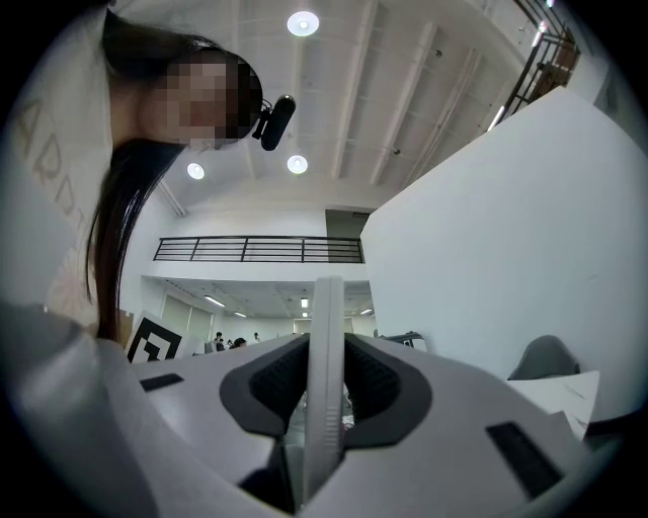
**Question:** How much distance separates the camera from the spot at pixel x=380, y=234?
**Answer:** approx. 288.0 centimeters

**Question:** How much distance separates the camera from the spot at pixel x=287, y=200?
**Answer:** approx. 408.7 centimeters

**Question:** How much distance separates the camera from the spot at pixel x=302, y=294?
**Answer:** approx. 418.0 centimeters

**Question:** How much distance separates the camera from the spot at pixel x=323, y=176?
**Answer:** approx. 457.1 centimeters

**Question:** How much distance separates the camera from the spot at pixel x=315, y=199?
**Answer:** approx. 424.0 centimeters

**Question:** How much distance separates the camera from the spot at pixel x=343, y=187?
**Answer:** approx. 459.4 centimeters

